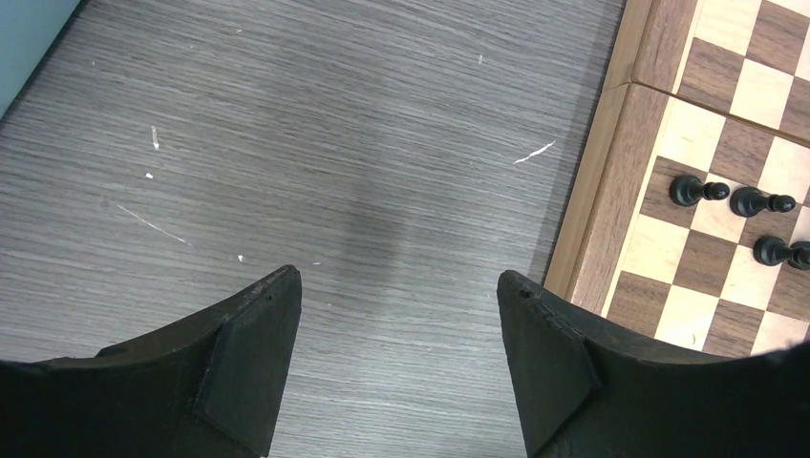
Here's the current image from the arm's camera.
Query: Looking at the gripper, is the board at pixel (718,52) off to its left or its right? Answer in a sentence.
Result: Horizontally, the board at pixel (718,52) is offset from the gripper to the right.
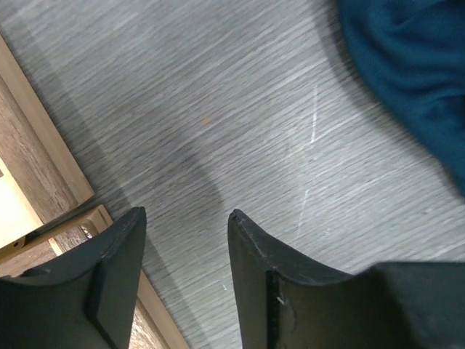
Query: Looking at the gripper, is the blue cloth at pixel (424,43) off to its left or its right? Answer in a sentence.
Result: Horizontally, the blue cloth at pixel (424,43) is offset from the gripper to the right.
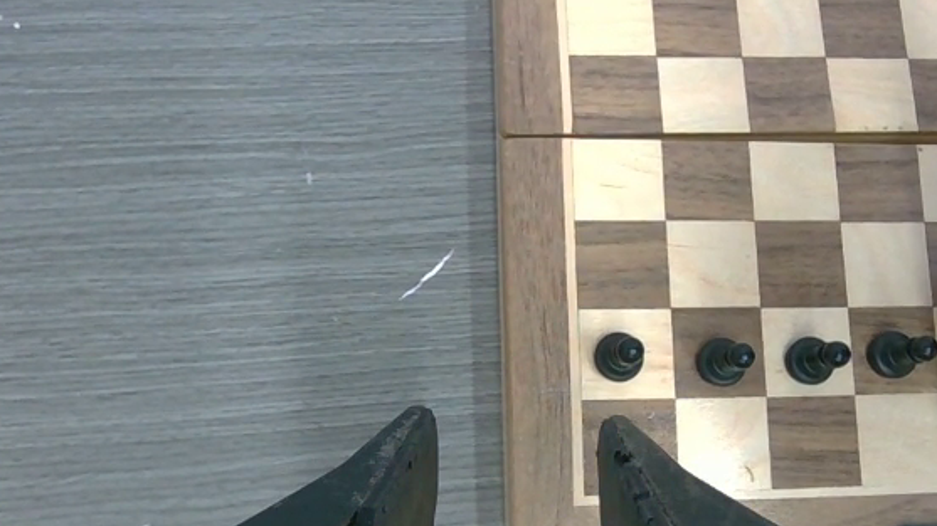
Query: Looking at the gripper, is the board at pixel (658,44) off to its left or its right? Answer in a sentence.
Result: Horizontally, the board at pixel (658,44) is offset from the gripper to the right.
